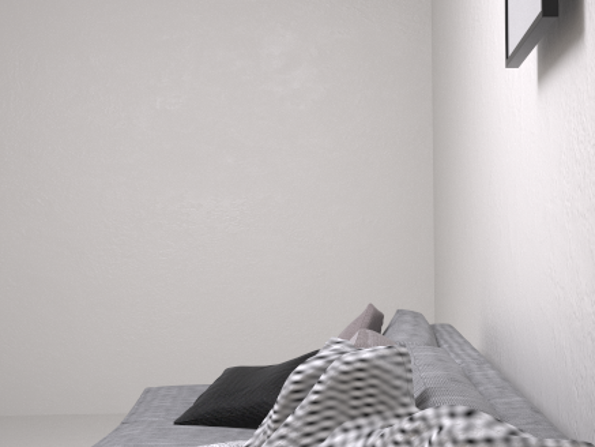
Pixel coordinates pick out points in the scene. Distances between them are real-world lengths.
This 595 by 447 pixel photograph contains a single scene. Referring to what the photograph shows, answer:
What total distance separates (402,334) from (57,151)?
4.91m

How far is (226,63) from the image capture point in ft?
24.6

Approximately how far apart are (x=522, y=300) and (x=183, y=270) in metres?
4.77

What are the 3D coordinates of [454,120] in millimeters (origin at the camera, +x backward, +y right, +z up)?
(-5365, 700, 461)

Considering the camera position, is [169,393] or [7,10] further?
[7,10]

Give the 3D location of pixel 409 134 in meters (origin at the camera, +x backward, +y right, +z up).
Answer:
(-7.42, 0.69, 0.55)

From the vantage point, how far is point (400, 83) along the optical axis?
24.4ft

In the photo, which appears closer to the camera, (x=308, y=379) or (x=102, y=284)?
(x=308, y=379)

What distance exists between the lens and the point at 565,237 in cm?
220

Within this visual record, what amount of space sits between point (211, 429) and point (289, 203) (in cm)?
410

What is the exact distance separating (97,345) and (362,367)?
623 centimetres

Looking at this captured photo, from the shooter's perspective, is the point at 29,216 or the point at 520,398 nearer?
the point at 520,398

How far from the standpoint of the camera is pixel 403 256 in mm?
7402

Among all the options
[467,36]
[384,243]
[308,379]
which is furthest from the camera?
[384,243]

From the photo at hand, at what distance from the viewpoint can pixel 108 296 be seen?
7.51 metres

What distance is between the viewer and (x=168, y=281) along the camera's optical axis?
24.6ft

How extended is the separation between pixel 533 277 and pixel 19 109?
17.8 ft

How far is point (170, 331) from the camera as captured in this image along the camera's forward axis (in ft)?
24.6

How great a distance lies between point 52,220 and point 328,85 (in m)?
1.87

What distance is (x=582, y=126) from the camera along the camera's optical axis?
6.60ft

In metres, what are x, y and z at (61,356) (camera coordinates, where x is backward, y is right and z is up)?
(-7.52, -1.42, -0.81)

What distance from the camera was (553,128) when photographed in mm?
2343

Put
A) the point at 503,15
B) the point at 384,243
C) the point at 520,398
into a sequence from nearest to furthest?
the point at 520,398 → the point at 503,15 → the point at 384,243
